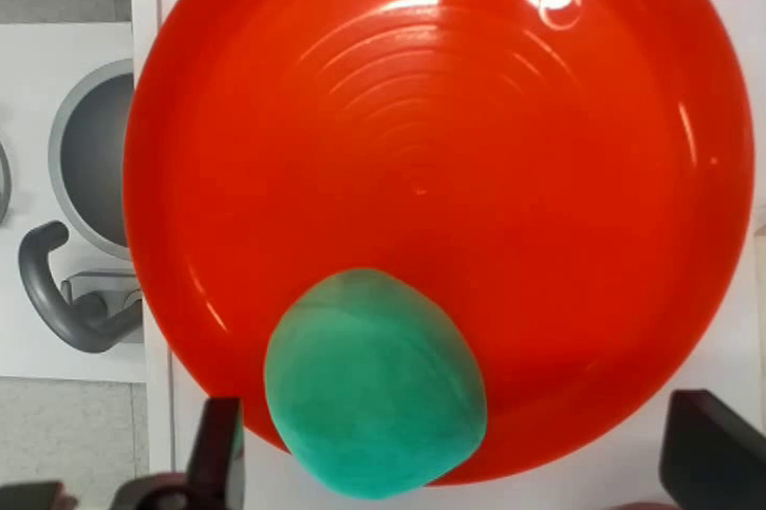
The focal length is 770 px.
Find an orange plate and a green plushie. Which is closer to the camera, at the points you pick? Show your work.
Orange plate: at (456, 124), depth ≈ 23.8 cm
Green plushie: at (376, 403), depth ≈ 19.6 cm
Depths: 19.6 < 23.8
Closer to the camera: green plushie
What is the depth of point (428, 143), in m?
0.241
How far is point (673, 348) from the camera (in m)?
0.224
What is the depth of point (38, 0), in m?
1.056
